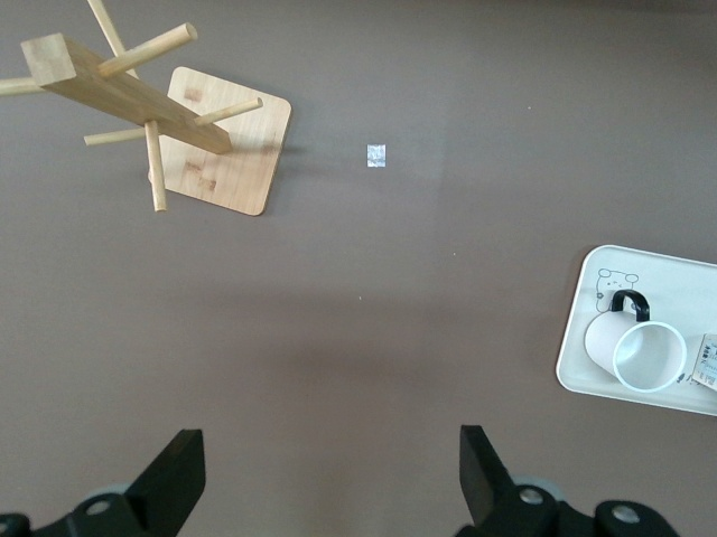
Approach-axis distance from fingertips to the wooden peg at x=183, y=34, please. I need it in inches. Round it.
That'd be 4 inches.
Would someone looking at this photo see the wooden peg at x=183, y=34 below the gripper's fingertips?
No.
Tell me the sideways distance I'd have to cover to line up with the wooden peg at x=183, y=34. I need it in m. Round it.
It comes to 0.10 metres left.
